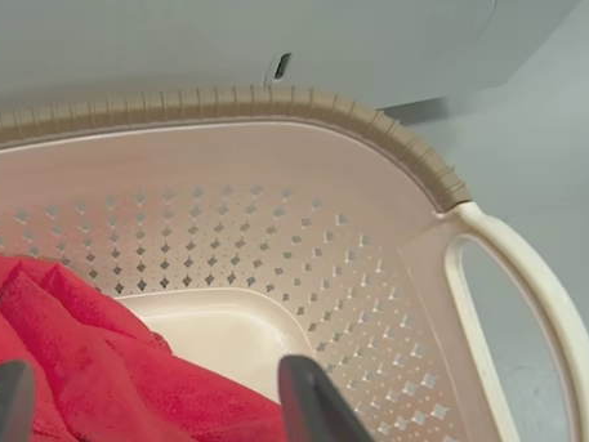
Prompt: What's the z-distance of point (190, 173) from the camera, in cm?
Response: 23.9

Prompt: Determine the additional camera distance of point (463, 115) over point (71, 195). Use cm.
Response: 19.8

Prompt: Can you see whether point (380, 277) or point (504, 329) is farther from the camera?
Response: point (504, 329)

Prompt: Check whether the distance from the camera to point (353, 222) is below 50 centimetres.
Response: Yes.

Prompt: Say the depth of point (241, 320). Use cm.
Response: 31.7

Prompt: Point (241, 320) from point (71, 195), distance, in cm?
Response: 12.0

